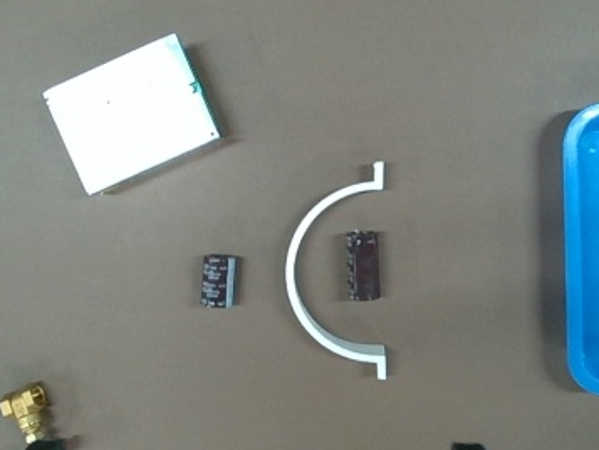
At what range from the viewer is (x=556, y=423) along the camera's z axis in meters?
0.622

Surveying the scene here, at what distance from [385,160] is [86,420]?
0.384 m

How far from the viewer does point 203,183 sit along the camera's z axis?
2.010 ft

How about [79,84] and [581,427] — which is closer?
[79,84]

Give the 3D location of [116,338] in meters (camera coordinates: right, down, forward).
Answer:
(-0.177, 0.110, 0.627)

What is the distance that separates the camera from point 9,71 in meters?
0.608

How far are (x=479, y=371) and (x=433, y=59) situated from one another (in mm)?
297

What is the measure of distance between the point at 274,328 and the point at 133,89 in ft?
0.833

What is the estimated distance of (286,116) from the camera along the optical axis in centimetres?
60.6

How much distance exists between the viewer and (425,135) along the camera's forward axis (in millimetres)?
603

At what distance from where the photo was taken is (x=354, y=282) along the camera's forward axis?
1.941 ft

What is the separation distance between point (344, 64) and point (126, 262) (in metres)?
0.277

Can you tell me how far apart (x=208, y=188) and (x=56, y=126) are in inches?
6.11

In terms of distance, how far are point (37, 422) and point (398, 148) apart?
43.2cm

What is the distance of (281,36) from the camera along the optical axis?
60.0cm

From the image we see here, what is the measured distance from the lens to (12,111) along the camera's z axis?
611mm

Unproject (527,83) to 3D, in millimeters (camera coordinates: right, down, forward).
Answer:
(209, -130, 597)

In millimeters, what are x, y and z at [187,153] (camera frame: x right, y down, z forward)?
(-102, -64, 588)

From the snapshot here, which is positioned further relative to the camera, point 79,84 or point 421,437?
point 421,437

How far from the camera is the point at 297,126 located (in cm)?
60.6
